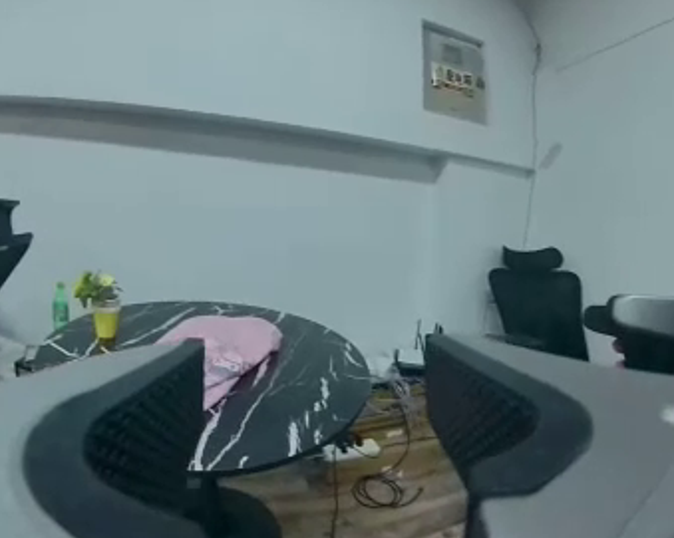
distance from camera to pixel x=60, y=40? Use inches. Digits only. 30.3
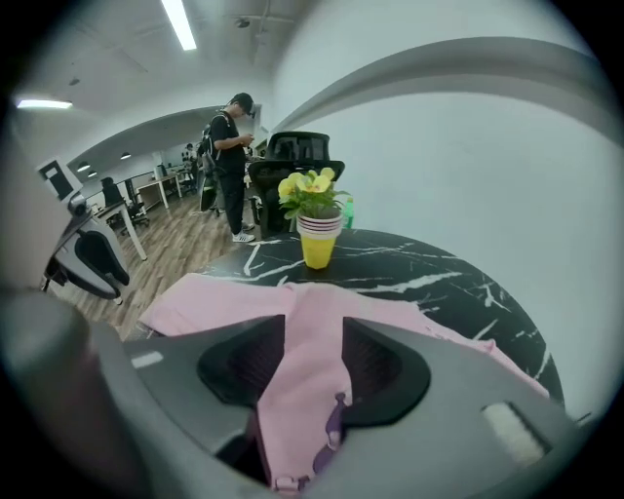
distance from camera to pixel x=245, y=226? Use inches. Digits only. 74.6
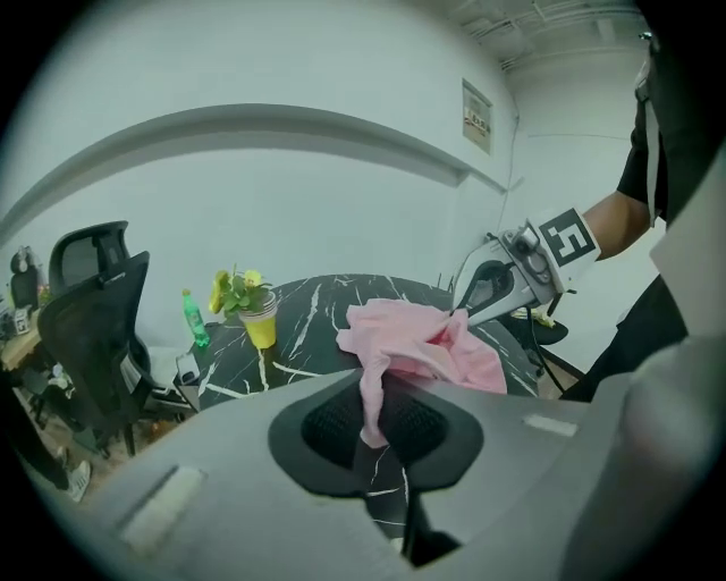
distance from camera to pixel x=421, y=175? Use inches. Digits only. 40.9
